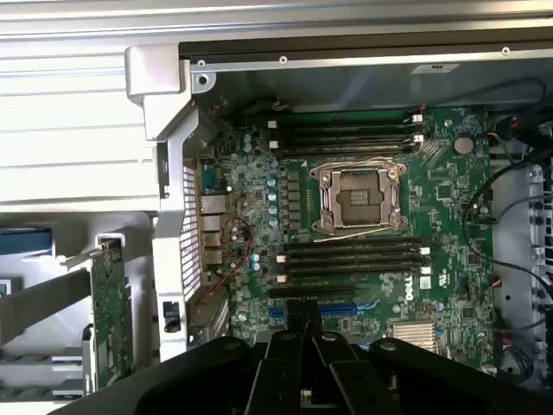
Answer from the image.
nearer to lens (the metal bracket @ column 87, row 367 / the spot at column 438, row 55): spot at column 438, row 55
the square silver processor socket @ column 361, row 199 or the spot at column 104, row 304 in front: spot at column 104, row 304
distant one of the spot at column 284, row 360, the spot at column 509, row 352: spot at column 509, row 352
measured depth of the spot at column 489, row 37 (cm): 20.8
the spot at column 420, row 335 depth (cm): 35.9
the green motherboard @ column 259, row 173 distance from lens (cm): 35.7
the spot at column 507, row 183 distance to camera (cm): 35.6
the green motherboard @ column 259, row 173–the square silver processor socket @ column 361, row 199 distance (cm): 11.0
